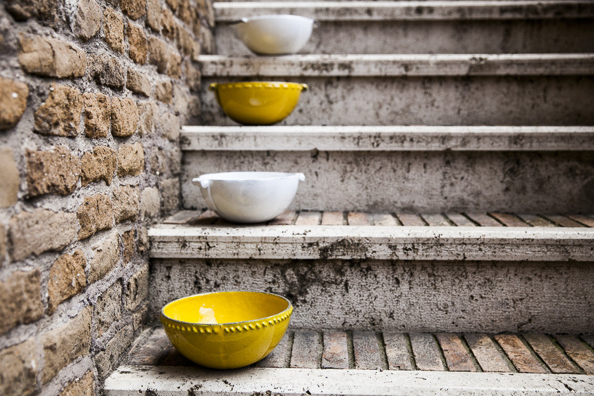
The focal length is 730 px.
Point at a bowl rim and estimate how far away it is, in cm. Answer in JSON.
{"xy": [227, 323], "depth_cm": 119.8}
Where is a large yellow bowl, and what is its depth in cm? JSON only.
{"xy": [227, 327], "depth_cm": 120.3}
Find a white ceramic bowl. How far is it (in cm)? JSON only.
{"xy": [249, 194], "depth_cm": 144.4}
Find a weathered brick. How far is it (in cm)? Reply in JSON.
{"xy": [66, 344], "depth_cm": 112.6}
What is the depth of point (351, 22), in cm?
196.8
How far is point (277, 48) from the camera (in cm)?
180.9
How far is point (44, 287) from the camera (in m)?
1.082
